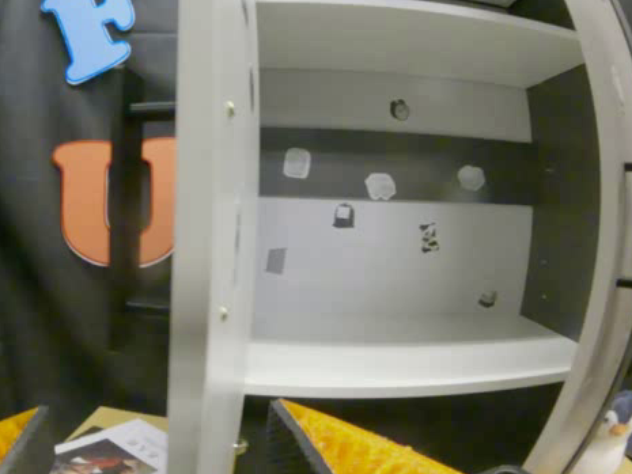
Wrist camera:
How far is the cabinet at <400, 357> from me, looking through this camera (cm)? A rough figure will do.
50 cm

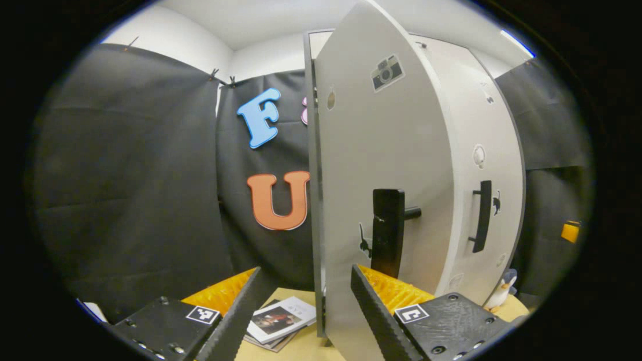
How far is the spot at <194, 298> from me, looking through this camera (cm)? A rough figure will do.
7 cm

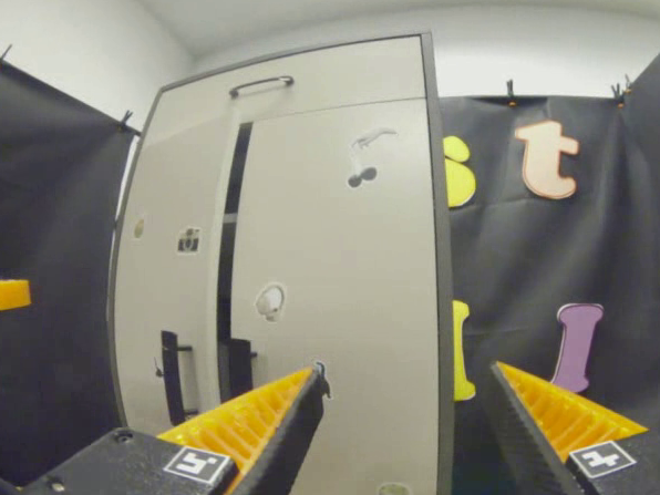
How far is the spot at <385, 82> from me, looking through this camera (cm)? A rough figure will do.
46 cm

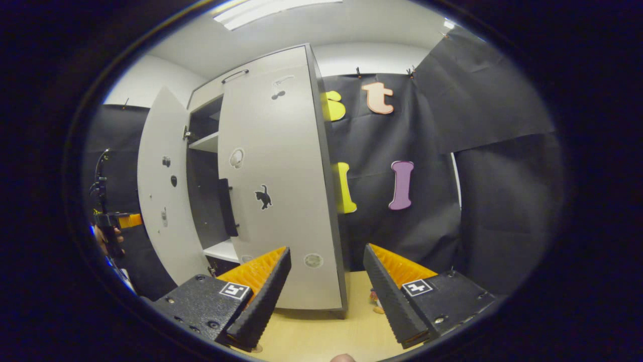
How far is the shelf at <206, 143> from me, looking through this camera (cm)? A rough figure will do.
45 cm

